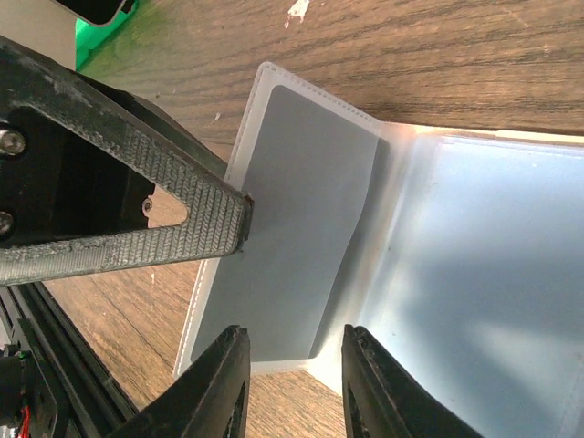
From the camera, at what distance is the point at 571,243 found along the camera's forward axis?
9.2cm

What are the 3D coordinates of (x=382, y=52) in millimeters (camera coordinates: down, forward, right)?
(-69, 148, 39)

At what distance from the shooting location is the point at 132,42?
0.341m

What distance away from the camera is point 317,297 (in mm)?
131

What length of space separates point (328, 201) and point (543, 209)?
6.1 cm

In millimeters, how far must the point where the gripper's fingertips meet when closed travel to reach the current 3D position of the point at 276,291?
25

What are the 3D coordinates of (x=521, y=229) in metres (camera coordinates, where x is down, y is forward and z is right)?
(0.003, 0.100, 0.065)

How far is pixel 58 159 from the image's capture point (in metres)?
0.102

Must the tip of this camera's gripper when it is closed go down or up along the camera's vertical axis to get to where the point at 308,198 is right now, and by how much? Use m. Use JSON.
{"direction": "up", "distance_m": 0.041}

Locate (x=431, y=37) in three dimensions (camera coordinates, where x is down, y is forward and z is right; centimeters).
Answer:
(-6.9, 13.4, 5.4)

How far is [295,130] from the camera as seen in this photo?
101mm

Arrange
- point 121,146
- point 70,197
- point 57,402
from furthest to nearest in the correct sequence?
1. point 57,402
2. point 70,197
3. point 121,146

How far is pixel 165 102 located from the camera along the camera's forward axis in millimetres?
273

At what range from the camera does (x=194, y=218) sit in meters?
0.091

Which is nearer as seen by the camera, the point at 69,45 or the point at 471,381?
the point at 471,381

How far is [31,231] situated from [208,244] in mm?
54

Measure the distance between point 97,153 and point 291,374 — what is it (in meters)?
0.115

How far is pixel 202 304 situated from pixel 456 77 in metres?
0.115

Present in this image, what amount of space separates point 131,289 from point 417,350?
0.705 feet

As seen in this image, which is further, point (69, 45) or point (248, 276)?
point (69, 45)

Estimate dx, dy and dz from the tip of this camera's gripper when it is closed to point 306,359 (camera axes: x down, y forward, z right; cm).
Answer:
(2.1, 4.6, 0.5)

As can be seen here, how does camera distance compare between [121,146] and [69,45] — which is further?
[69,45]

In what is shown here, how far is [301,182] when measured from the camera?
0.358 feet

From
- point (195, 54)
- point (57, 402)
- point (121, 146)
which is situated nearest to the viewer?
point (121, 146)

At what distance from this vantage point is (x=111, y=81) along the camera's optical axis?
1.182 ft

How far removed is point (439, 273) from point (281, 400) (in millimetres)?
89

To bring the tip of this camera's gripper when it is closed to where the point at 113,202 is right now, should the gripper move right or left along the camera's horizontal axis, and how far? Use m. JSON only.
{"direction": "left", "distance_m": 0.061}
